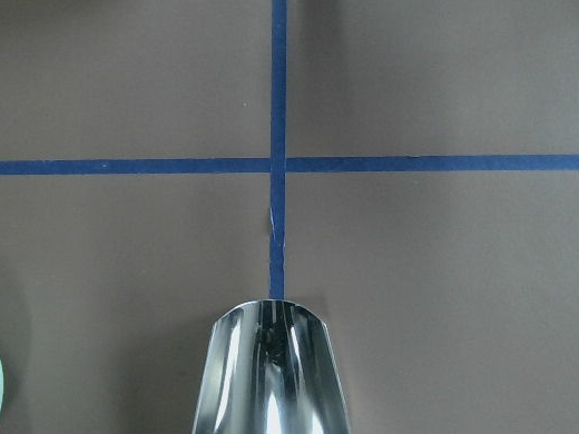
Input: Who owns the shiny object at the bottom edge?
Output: Can't tell from the photo.
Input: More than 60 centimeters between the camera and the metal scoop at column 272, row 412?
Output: No
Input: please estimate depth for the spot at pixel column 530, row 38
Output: 34.6 centimeters
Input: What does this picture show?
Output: A shiny, curved silver object reaches in from the bottom edge over a plain grey-brown surface marked with two crossing blue lines, with a sliver of something pale green at the left edge.
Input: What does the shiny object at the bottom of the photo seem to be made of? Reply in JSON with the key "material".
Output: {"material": "metal"}
